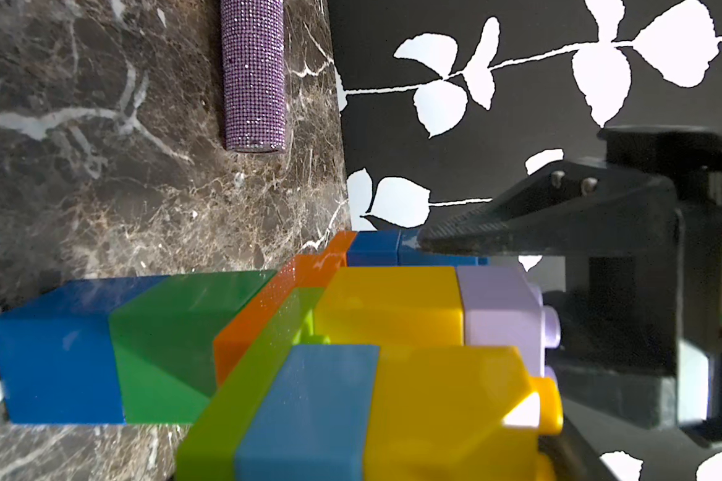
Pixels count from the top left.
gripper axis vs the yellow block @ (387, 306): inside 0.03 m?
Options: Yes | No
Yes
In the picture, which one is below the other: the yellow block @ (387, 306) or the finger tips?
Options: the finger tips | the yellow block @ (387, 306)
the finger tips
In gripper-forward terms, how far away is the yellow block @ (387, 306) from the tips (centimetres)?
1.8 cm
